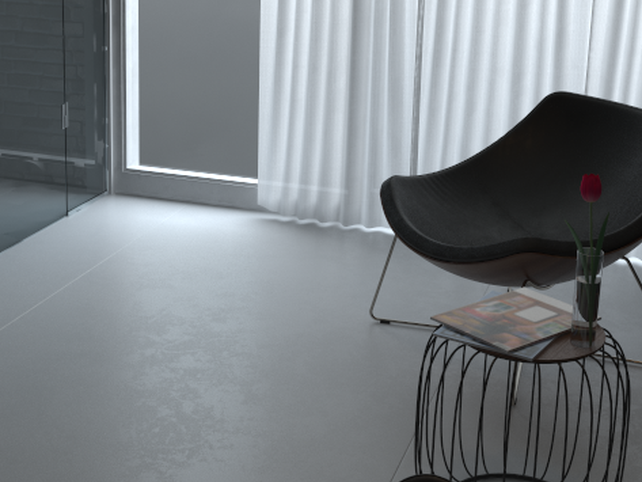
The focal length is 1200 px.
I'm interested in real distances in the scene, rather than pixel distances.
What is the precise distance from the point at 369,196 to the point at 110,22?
1.24m

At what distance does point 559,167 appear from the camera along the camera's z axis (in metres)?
3.70

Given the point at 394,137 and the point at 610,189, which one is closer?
the point at 610,189

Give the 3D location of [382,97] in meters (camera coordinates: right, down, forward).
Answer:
(0.23, -0.54, 4.43)

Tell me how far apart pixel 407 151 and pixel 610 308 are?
1.00m

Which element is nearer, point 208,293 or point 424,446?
point 424,446

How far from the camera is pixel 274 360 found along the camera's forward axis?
3419 mm

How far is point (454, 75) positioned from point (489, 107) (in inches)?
6.8

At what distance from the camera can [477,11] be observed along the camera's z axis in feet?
13.7

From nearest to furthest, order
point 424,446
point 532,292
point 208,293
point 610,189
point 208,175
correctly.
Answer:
point 532,292 < point 424,446 < point 610,189 < point 208,293 < point 208,175

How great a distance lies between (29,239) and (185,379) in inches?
51.9

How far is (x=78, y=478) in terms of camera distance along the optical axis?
2779 millimetres

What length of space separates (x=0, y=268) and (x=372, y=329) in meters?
1.31

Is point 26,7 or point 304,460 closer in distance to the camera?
point 304,460

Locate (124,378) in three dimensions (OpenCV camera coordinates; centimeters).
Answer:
(-53, 37, 328)

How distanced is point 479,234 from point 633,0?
1.10 m

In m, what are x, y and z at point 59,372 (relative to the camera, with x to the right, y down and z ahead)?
(-0.71, 0.35, 3.30)

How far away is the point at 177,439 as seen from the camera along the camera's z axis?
2.97 metres

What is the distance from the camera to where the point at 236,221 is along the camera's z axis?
463 centimetres

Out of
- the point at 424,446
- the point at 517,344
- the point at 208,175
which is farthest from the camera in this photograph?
the point at 208,175

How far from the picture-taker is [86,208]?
4.73 metres

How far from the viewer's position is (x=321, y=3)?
14.3 feet

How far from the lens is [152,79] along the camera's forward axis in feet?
15.7
